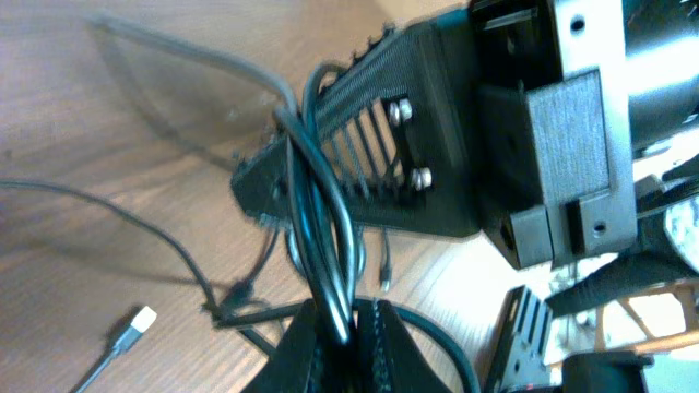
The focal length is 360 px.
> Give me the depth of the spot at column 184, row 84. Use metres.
0.398 m
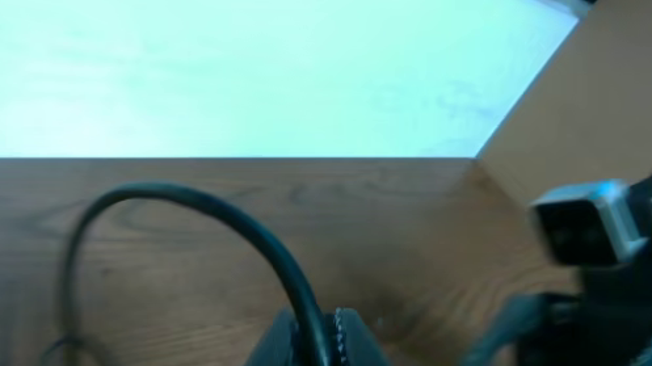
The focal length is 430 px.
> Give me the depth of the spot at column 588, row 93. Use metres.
0.818 m
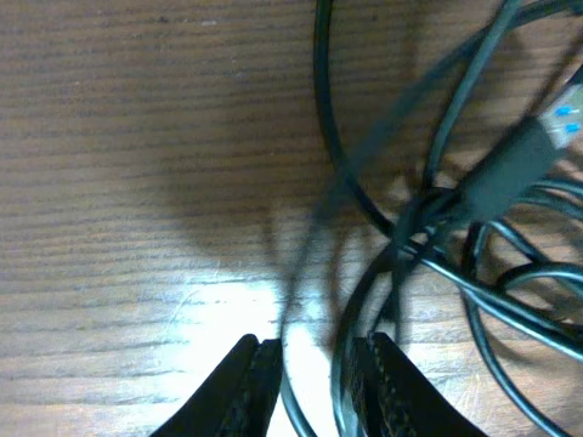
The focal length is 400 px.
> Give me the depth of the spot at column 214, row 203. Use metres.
0.130 m
